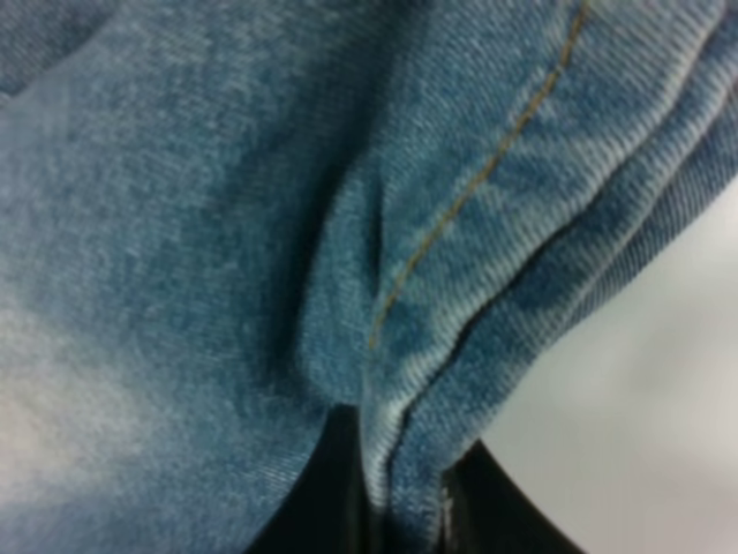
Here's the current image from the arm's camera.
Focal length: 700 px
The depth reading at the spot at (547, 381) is 20.9 centimeters.
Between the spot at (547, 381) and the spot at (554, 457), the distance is 2.7 centimeters.
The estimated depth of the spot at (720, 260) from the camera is 20.4 centimeters.
